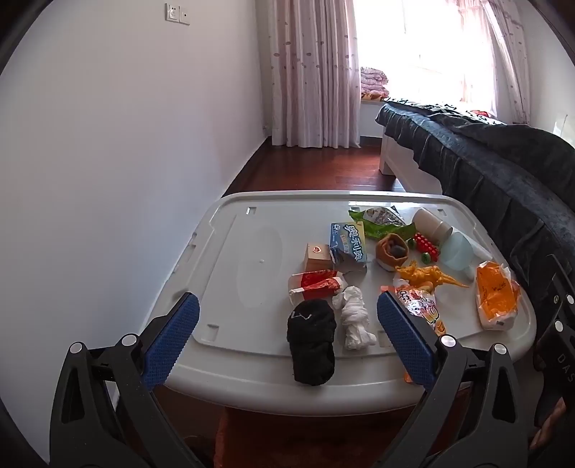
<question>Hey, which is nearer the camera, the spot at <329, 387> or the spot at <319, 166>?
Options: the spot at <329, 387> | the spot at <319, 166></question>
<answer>the spot at <329, 387></answer>
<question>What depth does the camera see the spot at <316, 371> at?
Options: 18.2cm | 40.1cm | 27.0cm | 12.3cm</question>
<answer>18.2cm</answer>
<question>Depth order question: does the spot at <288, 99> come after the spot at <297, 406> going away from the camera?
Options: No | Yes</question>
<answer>Yes</answer>
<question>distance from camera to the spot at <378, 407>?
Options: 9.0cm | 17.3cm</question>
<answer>17.3cm</answer>
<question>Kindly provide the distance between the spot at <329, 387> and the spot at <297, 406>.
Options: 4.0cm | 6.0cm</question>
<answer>4.0cm</answer>
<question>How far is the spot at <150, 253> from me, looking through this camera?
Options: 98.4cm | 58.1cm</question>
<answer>58.1cm</answer>
